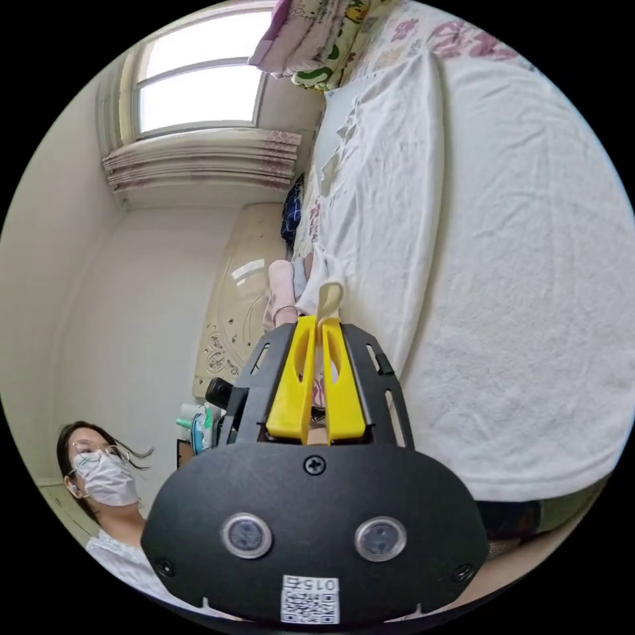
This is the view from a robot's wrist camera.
Q1. how far is it point 280,267 to point 392,170
Use inches. Digits only.
A1. 24.8

Q2. How far away does point 343,214 sit from the point where this was shot (inches)? Digits only.
A2. 15.9

Q3. Camera-to-point 392,170 range (inches)? Digits only.
A3. 8.3

Q4. Next, the distance between point 343,214 and point 210,196. Use inches. Digits only.
A4. 92.4

Q5. Tell which is farther away: point 224,305 or point 280,267.
A5. point 224,305

Q6. Which has the larger distance to the camera, point 428,355 or point 210,196?
A6. point 210,196

Q7. Work out how far point 426,436 is from the camera's viewpoint. Use inches. Digits only.
A7. 6.1

Q8. Measure point 428,355 to point 224,305, straight line. Use inches. Digits only.
A8. 62.3

